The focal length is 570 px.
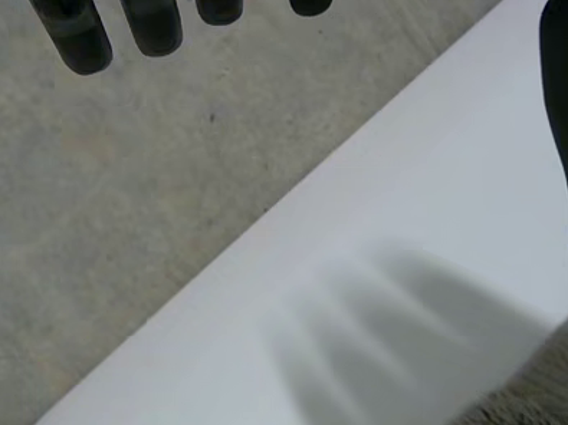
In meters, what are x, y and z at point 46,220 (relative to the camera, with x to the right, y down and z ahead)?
(-0.207, 0.007, 0.513)

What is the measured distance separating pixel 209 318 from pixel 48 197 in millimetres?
186

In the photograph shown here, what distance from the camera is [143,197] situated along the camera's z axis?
0.528 m

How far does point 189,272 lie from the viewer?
0.548 meters

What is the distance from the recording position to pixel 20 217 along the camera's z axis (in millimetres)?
508

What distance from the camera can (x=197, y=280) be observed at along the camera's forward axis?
529mm

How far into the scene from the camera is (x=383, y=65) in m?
0.551

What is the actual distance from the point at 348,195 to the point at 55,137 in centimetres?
25.8

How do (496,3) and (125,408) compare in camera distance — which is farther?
(496,3)

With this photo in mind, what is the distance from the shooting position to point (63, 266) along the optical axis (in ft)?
1.720

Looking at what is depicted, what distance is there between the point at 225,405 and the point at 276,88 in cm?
30.7

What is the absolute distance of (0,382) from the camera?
53.3cm

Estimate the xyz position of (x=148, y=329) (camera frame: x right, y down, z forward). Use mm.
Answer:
(-123, 108, 525)

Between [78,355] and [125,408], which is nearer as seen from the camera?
[125,408]

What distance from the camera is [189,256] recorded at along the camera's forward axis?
547mm

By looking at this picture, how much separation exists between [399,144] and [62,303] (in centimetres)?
33.5

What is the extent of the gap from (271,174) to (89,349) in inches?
9.36

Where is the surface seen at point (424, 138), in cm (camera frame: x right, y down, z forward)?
(10.8, -5.7, 42.7)

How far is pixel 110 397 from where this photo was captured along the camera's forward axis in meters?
0.465

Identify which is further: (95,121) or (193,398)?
(95,121)

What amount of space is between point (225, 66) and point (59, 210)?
194 millimetres
